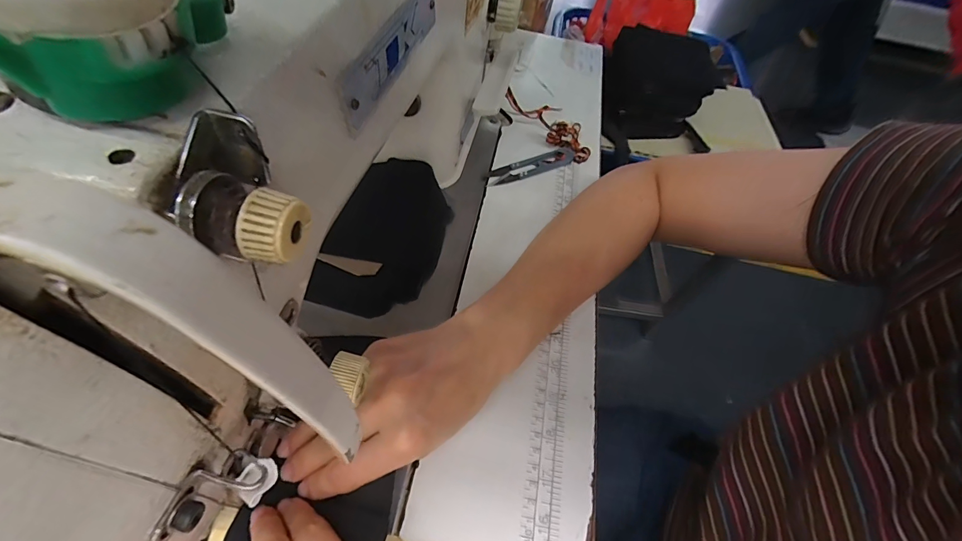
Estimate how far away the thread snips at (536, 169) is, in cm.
41.9
